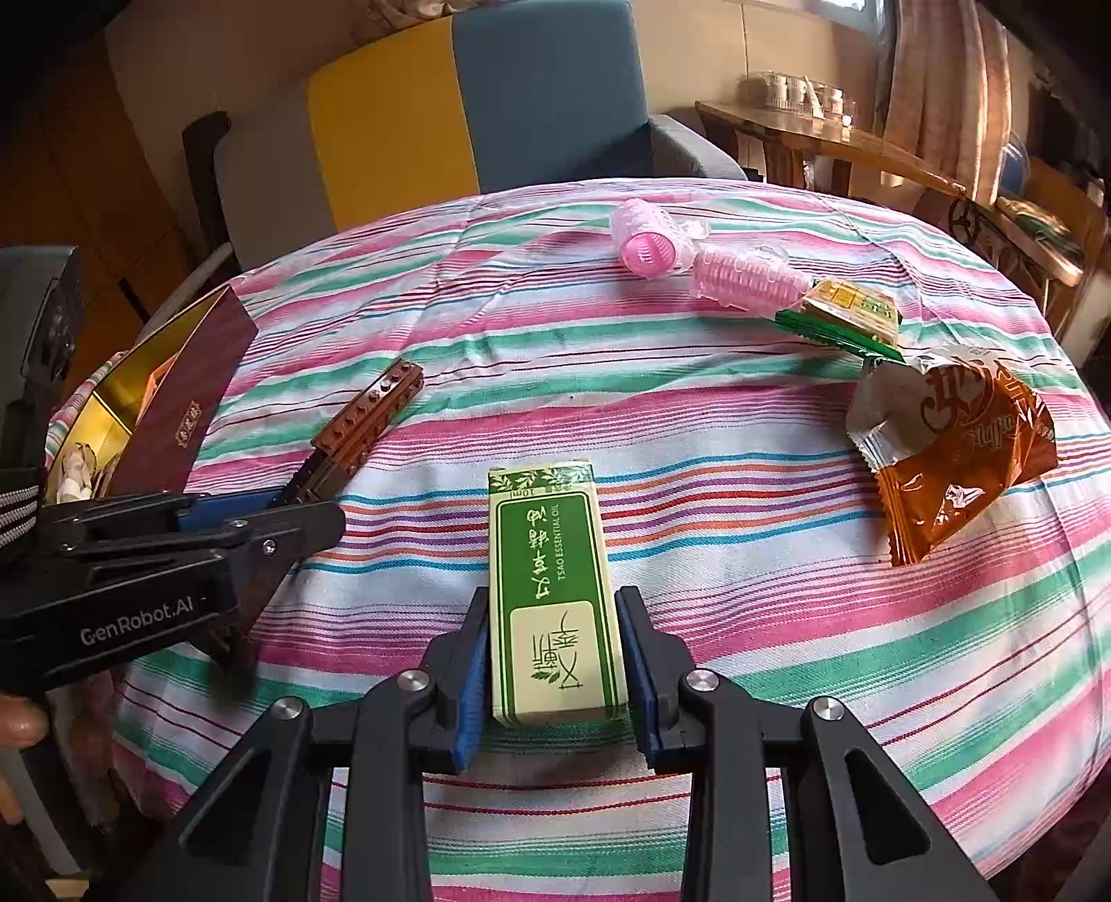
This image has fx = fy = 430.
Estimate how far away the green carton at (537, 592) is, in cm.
10.4
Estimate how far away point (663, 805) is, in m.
0.09
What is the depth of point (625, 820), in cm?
8.7
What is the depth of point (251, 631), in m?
0.13
